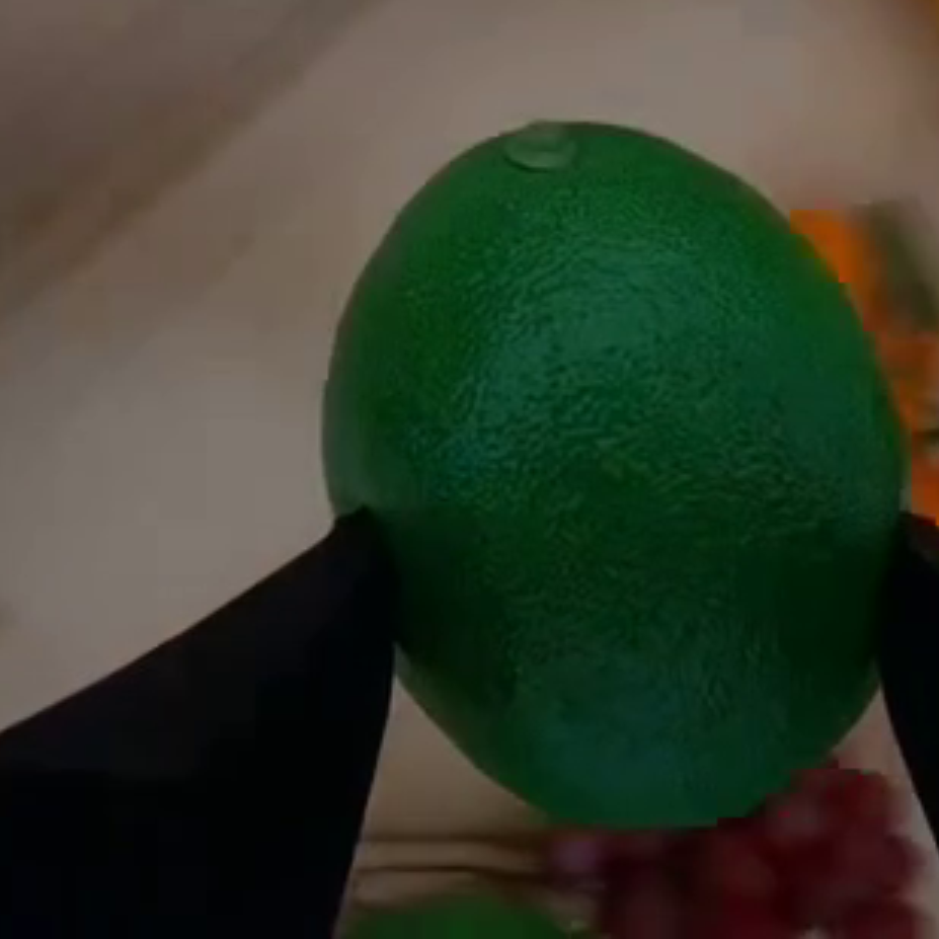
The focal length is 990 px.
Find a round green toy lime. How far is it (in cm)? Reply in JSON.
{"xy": [609, 466], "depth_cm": 9.0}
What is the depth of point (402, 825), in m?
0.250
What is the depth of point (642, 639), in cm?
9.3
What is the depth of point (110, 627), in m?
0.209
